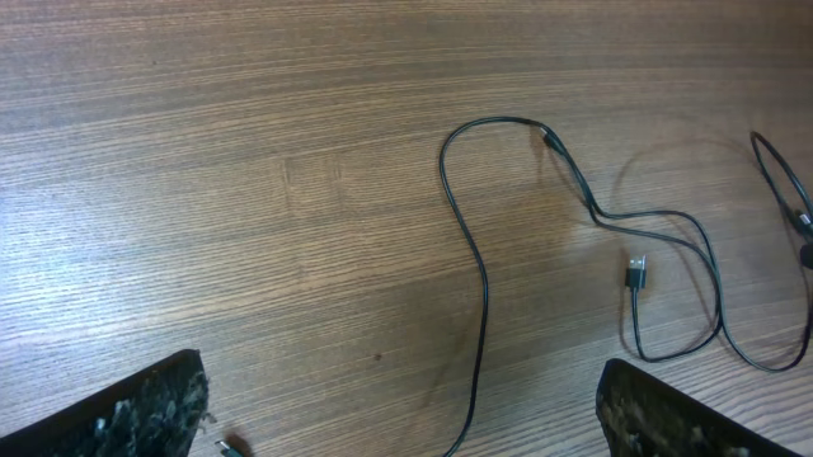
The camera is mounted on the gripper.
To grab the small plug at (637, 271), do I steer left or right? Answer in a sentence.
Compared with the jaws, the small plug at (637, 271) is off to the right.

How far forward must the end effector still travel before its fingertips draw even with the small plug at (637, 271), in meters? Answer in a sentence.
The fingertips would draw even with the small plug at (637, 271) after a forward move of 0.233 m.

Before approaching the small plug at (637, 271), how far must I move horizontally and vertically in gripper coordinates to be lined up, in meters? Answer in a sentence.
Aligning the claw with the small plug at (637, 271) in the gripper's frame takes 0.199 m to the right and 0.116 m down.

